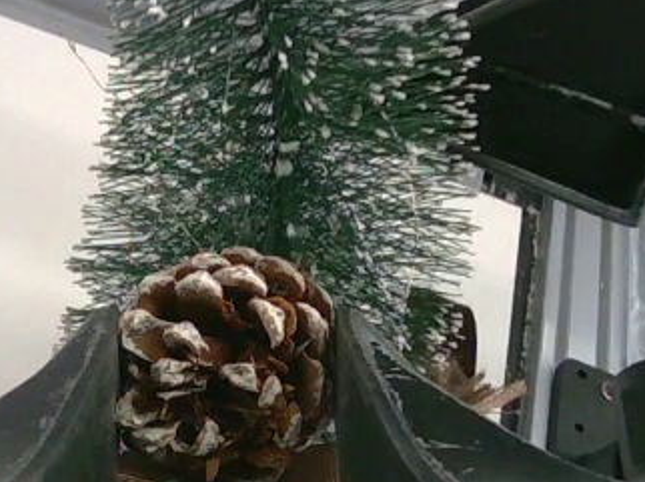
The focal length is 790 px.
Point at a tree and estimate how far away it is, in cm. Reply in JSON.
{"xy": [293, 91], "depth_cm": 16.8}
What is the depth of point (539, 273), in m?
0.580
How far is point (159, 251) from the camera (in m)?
0.181
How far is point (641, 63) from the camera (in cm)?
17.9
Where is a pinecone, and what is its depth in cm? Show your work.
Pixel: (227, 333)
Edges: (220, 479), (231, 248)
Size in the image = √((231 - 220)² + (479 - 248)²) = 231 px
Physical size ≈ 4.2 cm
Depth = focal length · physical size / size in the image = 790 · 4.2 / 231 = 14.4 cm
